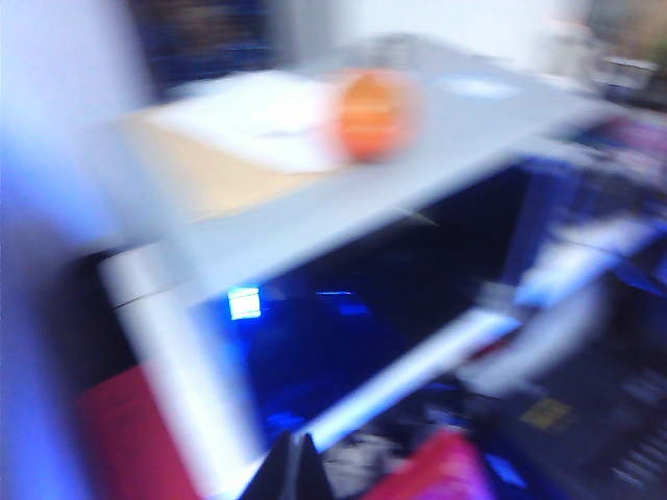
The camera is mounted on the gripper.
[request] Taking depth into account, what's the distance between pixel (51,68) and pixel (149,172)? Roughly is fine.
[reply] about 47 centimeters
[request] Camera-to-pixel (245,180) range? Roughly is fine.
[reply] about 41 centimeters
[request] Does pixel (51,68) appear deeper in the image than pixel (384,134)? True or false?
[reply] true
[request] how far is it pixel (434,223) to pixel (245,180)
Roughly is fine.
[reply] about 31 centimeters
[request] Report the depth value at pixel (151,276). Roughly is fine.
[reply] about 74 centimeters
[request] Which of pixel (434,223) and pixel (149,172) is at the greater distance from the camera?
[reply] pixel (434,223)
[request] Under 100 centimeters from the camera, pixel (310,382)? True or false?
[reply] true
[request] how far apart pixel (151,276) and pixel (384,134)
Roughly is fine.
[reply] about 49 centimeters
